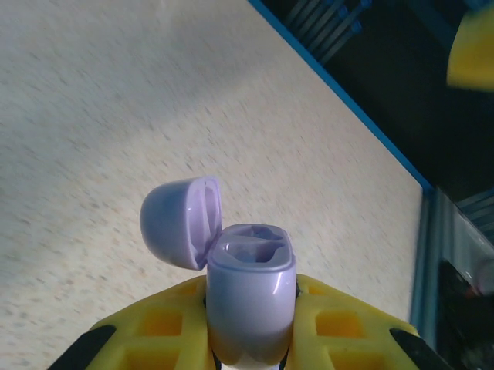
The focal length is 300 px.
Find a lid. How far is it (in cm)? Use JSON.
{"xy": [181, 212], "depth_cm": 7.9}
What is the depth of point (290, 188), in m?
0.372
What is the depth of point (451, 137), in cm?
59.1
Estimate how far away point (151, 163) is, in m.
0.280
